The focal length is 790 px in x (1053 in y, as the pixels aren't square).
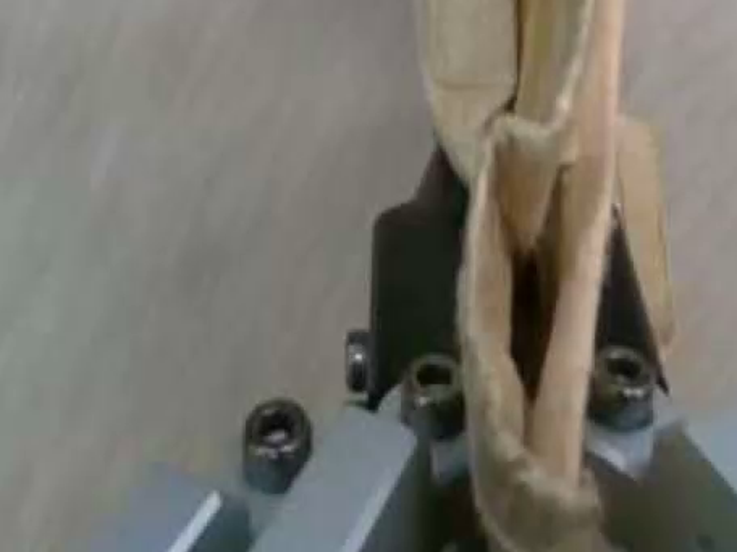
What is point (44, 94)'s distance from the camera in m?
0.17

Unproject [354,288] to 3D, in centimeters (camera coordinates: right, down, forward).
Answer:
(-0.3, 0.2, 16.9)

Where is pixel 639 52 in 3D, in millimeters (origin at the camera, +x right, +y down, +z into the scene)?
(68, -42, 190)

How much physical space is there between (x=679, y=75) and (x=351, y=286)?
0.09m

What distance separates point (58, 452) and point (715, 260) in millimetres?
145

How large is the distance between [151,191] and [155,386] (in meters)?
0.03

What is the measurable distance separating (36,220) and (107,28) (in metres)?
0.04

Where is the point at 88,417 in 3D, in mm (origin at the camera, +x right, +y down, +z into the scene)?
(-54, 20, 158)

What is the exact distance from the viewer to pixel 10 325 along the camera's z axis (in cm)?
16.0

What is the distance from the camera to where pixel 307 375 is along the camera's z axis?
6.45 inches

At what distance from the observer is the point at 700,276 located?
0.18m

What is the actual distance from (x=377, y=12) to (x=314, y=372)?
0.07 metres

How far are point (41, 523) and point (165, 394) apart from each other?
28mm

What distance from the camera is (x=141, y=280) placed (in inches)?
6.47

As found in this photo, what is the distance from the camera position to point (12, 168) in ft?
0.55

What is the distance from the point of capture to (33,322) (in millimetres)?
160

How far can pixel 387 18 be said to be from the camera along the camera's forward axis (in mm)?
182

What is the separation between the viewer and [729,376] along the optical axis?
0.570 feet
